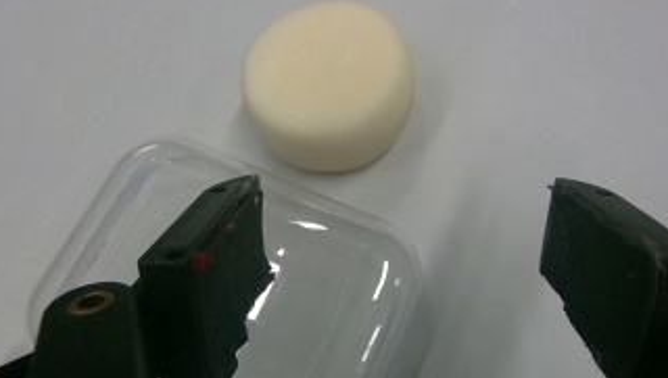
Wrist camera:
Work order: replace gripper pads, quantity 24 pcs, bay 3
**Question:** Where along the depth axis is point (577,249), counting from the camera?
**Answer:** 0.086 m

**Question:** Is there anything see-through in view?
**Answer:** Yes, there is.

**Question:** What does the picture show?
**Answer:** Two dark gripper jaws are over a pale surface with a clear plastic container and a round cream-coloured object on it.

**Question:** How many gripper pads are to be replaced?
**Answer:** The work order calls for 24 pcs.

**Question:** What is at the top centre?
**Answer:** A smooth, round, cream-coloured object

